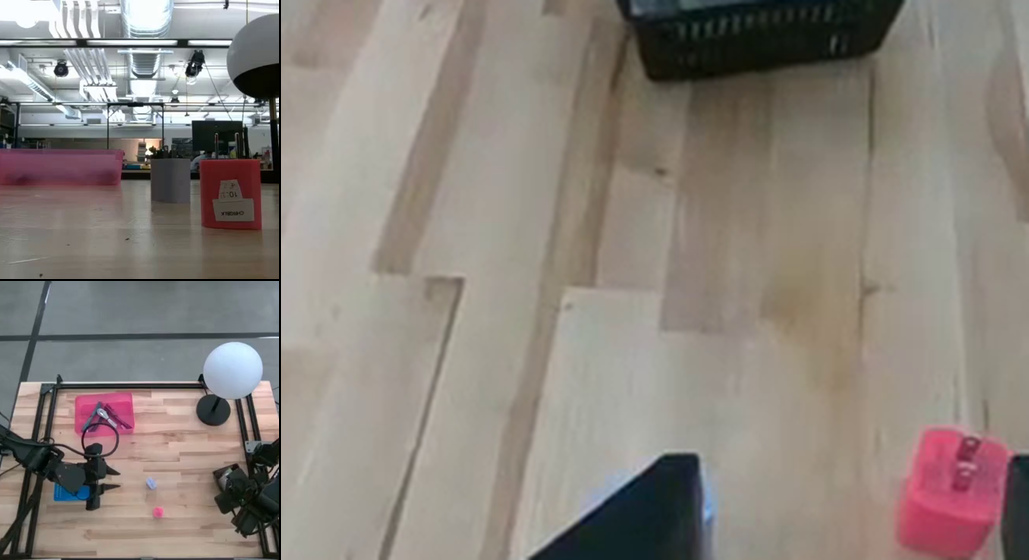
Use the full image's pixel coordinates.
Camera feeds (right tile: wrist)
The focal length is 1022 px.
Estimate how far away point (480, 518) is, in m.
0.38
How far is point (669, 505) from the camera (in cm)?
9.1
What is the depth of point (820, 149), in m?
0.50
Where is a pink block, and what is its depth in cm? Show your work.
Position in the image: (951, 495)
Edge pixels: (936, 558), (969, 436)
Apparent size = √((969 − 936)² + (558 − 436)²) = 126 px
Real size ≈ 4.7 cm
Depth = focal length × real size ÷ apparent size = 1022 × 4.7 ÷ 126 = 38.1 cm
